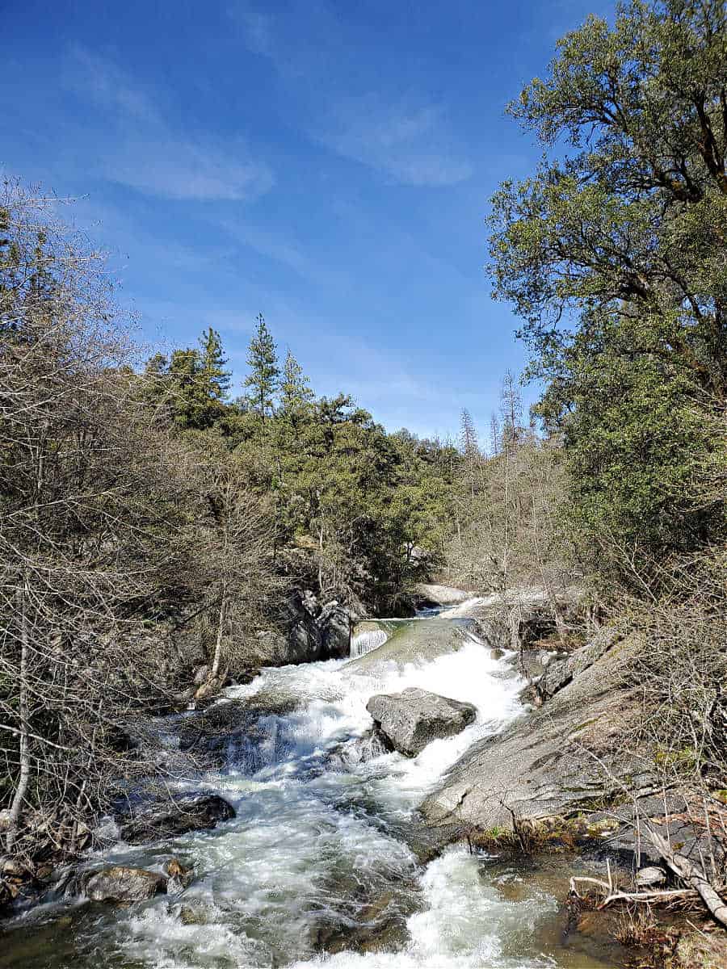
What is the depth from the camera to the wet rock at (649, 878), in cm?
568.4
